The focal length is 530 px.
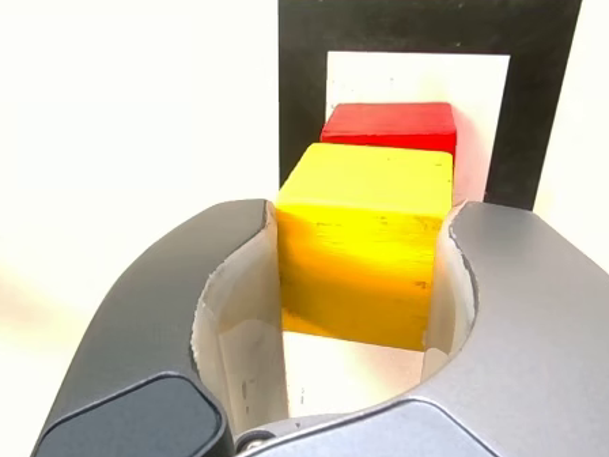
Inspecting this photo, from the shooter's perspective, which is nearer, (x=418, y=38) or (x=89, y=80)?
(x=418, y=38)

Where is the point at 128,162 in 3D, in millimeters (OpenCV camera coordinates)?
(-77, -29, 228)

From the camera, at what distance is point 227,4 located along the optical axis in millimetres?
194

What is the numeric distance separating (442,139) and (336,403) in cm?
15.7

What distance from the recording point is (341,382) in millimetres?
258

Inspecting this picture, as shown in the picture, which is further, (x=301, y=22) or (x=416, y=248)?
(x=301, y=22)

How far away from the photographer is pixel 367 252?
0.379 feet

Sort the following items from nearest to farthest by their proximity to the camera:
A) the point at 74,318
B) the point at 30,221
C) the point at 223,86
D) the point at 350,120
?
the point at 350,120 < the point at 223,86 < the point at 30,221 < the point at 74,318

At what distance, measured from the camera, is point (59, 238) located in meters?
0.253

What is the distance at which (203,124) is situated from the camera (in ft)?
0.705

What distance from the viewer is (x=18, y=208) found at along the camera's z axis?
0.819ft

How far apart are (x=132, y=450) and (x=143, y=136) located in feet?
0.587

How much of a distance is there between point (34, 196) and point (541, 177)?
21.9 cm

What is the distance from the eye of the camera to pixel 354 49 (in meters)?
0.193

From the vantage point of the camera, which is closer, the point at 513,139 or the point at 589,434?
the point at 589,434

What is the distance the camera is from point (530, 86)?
0.187 m

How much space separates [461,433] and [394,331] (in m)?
0.063

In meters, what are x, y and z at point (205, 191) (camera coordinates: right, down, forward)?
(-0.042, -0.016, 0.227)

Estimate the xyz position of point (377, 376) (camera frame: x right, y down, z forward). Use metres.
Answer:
(0.035, 0.071, 0.253)

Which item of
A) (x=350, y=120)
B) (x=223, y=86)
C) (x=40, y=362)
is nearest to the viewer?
(x=350, y=120)

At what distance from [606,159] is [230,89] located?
0.456 ft

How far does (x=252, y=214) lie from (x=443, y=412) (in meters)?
0.059

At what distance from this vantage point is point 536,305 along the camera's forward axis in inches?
3.03
